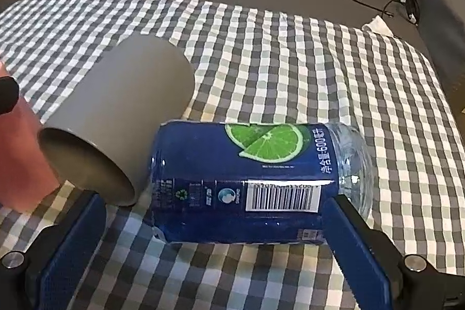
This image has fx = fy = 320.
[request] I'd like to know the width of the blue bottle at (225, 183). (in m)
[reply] It's about 0.060 meters across.
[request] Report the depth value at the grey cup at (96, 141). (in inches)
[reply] About 5.9 inches from the camera.
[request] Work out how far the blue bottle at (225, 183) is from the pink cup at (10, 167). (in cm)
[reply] About 13.2 centimeters apart.
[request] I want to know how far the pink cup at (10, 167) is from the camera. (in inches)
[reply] Estimated at 6.4 inches.
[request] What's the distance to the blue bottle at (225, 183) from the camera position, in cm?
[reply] Depth: 14.1 centimeters.
